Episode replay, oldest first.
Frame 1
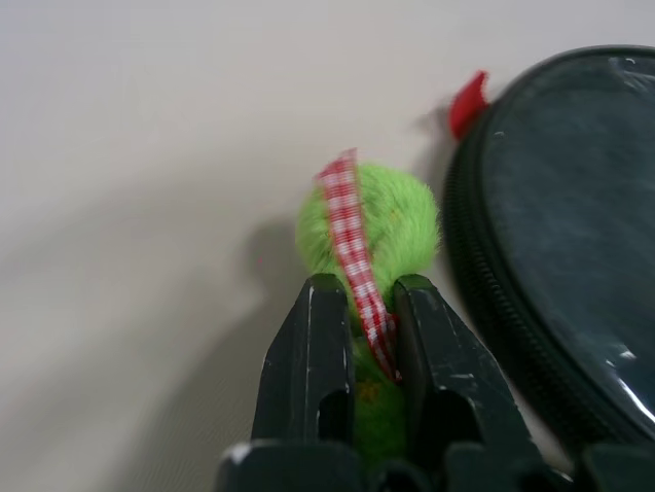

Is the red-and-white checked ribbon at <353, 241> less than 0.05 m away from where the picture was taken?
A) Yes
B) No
B)
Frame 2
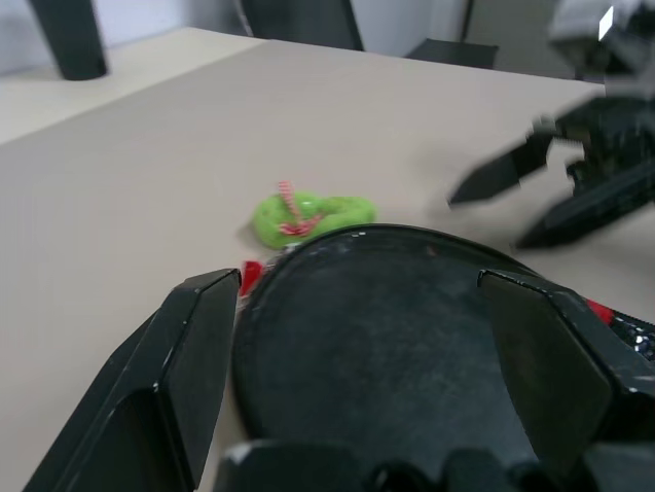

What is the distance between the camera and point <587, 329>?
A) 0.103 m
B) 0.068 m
B)
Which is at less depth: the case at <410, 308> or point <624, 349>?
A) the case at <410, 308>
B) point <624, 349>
B)
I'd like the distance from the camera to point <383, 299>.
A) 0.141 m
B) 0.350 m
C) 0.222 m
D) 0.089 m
C)
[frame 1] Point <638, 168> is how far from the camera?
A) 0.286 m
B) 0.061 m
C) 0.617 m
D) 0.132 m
D)
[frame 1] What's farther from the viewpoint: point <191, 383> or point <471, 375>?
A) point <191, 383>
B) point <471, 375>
A)
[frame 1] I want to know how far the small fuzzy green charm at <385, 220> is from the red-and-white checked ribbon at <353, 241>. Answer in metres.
0.011 m.
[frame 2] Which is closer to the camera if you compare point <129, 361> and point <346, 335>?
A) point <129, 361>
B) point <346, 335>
A)
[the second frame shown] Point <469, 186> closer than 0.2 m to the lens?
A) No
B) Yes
A)
